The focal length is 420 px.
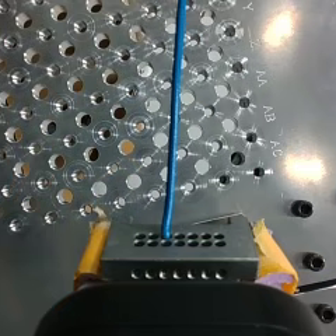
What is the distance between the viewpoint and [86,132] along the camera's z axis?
0.780ft

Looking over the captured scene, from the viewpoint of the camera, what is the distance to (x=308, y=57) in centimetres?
23.7

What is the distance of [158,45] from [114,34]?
0.026m

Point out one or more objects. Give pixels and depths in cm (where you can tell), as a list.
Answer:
- black connector (180, 251): 10.9 cm
- blue cable (174, 119)

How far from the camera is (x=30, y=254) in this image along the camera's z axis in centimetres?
23.9

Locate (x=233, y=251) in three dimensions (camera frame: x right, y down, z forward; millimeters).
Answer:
(17, 22, 109)

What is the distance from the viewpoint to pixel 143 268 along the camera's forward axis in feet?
0.350

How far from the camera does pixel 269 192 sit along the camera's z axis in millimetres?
237

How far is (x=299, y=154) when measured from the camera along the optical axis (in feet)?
0.778

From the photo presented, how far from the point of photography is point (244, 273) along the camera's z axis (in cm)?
10.7

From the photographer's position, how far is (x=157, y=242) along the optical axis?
114mm

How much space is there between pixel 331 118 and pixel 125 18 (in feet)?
0.418

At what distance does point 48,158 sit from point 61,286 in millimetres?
73

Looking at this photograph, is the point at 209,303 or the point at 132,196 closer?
the point at 209,303

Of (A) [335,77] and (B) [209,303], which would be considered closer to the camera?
(B) [209,303]

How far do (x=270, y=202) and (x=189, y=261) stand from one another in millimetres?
142

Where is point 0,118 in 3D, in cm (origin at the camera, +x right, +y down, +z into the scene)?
(-9.4, -2.8, 23.9)
